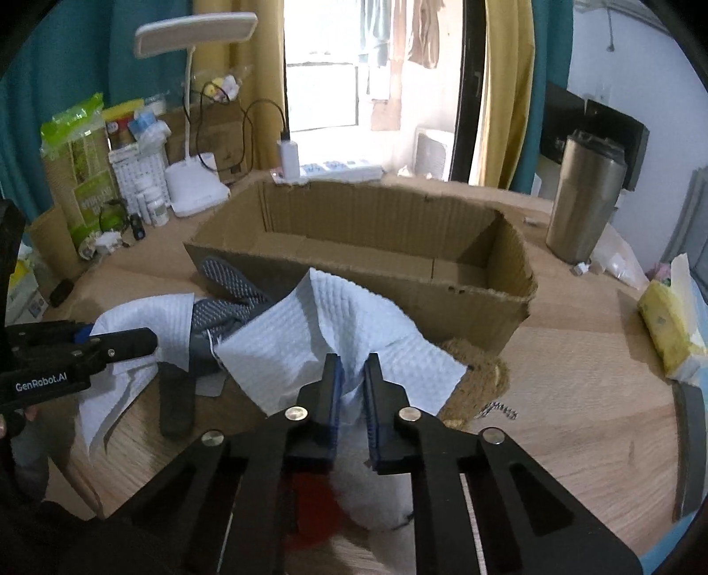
The camera sees the surface at (x=182, y=216) at a depth of 0.363 m.
In camera coordinates, the surface at (x=307, y=220) has a depth of 0.284 m.
From the lens, the surface at (x=145, y=243) is about 0.315 m away.
The camera sees the surface at (x=232, y=306) at a depth of 0.193 m.
Straight-line distance, the surface at (x=501, y=227) to the surface at (x=157, y=239): 0.435 m.
